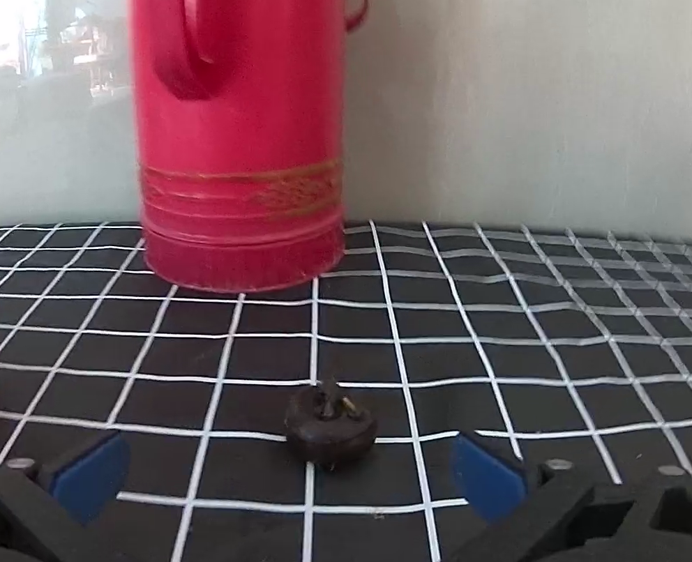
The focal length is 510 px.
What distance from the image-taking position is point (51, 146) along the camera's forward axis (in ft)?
1.33

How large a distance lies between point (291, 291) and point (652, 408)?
0.735ft

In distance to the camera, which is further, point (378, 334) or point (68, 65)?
point (68, 65)

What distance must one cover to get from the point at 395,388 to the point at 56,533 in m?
0.20

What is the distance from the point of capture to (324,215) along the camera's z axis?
33.4cm

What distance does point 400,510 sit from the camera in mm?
180

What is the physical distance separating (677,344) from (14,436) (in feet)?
1.25

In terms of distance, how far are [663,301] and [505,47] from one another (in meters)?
0.24

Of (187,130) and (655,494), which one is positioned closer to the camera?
(655,494)

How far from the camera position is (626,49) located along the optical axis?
1.304 ft

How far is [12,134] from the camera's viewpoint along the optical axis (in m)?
0.39

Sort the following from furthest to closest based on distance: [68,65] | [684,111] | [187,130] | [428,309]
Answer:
[684,111] > [68,65] > [428,309] > [187,130]

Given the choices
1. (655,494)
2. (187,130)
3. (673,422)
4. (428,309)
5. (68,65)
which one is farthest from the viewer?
(68,65)

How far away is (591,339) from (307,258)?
187 mm

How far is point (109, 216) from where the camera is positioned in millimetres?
436

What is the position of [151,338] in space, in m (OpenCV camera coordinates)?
(-0.106, 0.031, 0.269)

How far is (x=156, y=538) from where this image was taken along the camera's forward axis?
158 millimetres

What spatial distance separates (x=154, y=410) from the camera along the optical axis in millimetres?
219

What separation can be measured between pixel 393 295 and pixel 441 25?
0.766ft

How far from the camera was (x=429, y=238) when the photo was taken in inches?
16.00

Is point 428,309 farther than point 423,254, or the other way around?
point 423,254

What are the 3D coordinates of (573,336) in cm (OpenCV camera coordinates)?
(14.0, 3.2, 29.4)

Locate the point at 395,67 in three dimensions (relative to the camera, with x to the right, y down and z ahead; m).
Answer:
(0.044, -0.175, 0.401)
